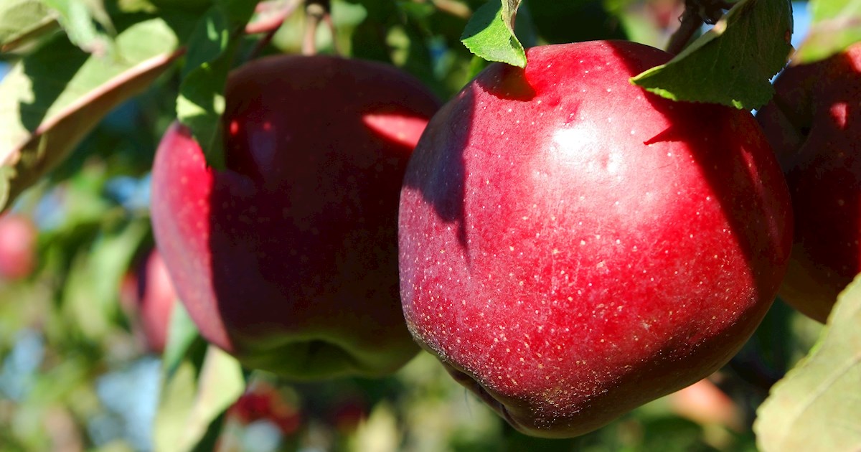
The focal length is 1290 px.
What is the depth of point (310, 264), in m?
0.318
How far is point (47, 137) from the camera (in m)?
0.347
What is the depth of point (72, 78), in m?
0.348
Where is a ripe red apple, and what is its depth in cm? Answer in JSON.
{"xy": [588, 237], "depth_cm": 25.4}
